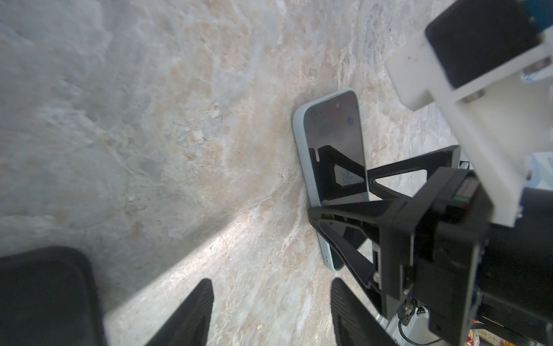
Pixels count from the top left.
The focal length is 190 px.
Vertical end effector aim correction toward the phone (wrist cam) = up
lateral correction for the phone = right
the phone forward distance from tips along the gripper's pointing direction (mm) = 95
